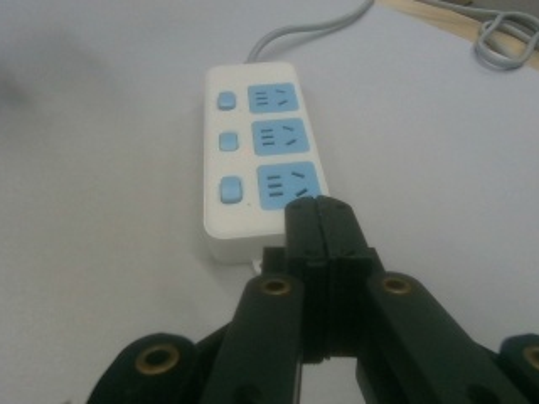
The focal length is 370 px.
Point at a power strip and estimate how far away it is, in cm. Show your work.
Location: (261, 160)
Endpoints: (204, 162), (319, 162)
Apparent span = 319 − 204 = 115 px
Actual span ≈ 7.0 cm
Distance from the camera = focal length × actual span / apparent span = 370 × 7.0 / 115 = 22.5 cm
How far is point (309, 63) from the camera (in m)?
0.35
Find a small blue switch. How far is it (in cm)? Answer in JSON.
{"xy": [231, 189], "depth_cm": 20.6}
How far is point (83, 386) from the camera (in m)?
0.17
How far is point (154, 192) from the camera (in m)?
0.25
